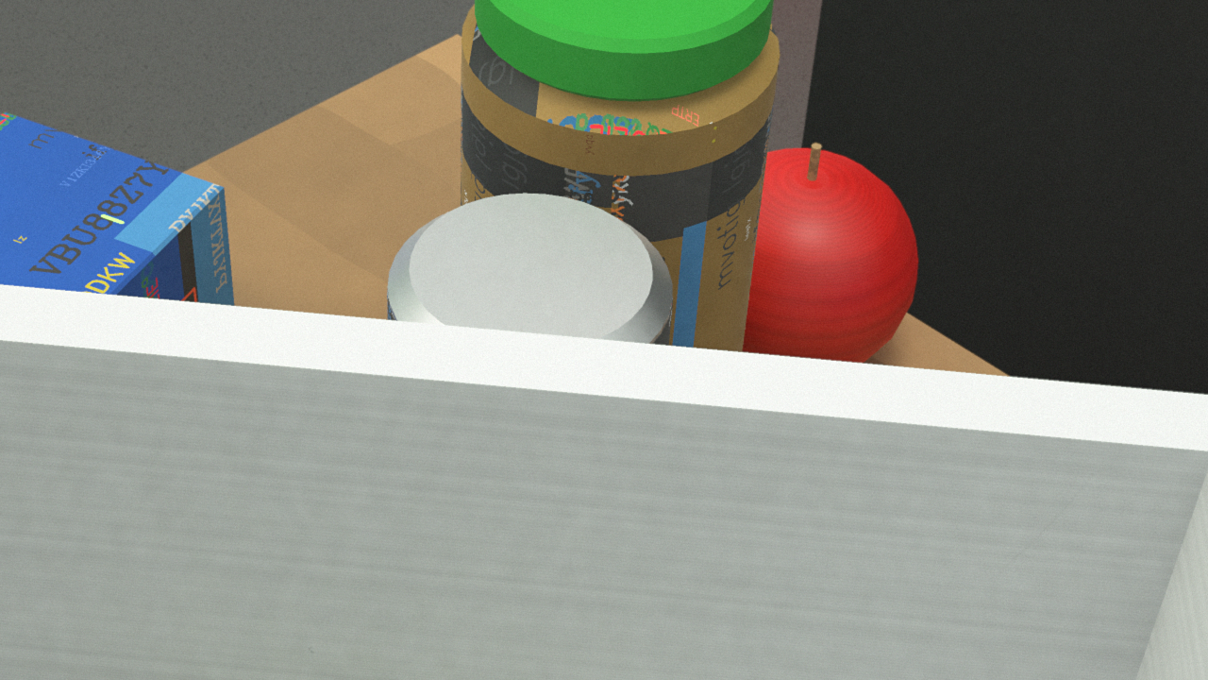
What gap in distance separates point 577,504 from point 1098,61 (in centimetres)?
50.4

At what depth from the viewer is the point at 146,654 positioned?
1.183ft

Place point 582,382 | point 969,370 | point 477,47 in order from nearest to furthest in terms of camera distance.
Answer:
point 582,382 < point 477,47 < point 969,370

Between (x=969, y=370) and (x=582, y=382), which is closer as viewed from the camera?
(x=582, y=382)

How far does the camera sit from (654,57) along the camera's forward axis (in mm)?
416

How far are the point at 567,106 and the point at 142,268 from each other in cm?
11.6

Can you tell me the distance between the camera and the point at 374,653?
1.166ft

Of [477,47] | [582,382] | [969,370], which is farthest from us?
[969,370]

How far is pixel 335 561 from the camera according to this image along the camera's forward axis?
34.1 centimetres

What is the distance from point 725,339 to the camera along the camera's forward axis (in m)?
0.480

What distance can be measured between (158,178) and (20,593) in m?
0.171

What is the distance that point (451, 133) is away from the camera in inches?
25.30

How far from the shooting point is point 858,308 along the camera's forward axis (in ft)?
1.750

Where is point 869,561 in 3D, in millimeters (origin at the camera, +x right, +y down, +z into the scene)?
(42, 35, 331)

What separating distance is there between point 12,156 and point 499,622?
8.75 inches

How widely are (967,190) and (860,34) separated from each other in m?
0.077

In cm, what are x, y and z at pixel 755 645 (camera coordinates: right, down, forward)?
(2.5, 5.0, 34.6)

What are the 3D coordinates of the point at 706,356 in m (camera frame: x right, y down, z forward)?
(0.016, 0.002, 0.319)

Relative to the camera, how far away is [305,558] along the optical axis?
34.1 centimetres

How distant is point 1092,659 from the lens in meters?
0.342

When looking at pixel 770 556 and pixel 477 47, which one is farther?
pixel 477 47

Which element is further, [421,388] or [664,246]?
[664,246]

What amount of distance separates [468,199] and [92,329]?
0.157 meters
